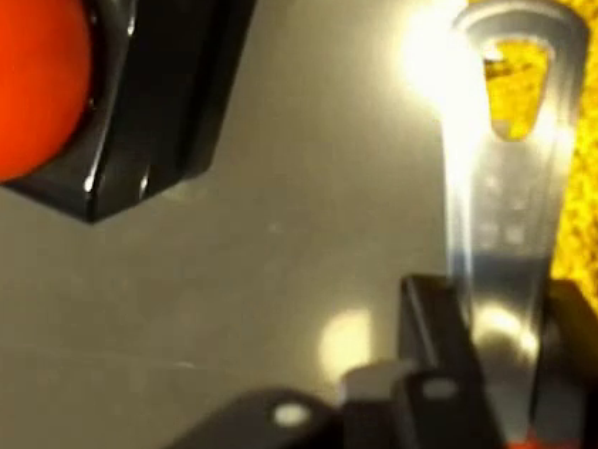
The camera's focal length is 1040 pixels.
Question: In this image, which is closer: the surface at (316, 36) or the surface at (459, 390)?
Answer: The surface at (459, 390)

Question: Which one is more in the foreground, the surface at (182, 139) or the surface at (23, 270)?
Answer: The surface at (182, 139)

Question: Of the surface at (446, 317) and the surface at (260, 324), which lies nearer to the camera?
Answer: The surface at (446, 317)

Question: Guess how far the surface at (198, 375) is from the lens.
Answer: 44.3cm

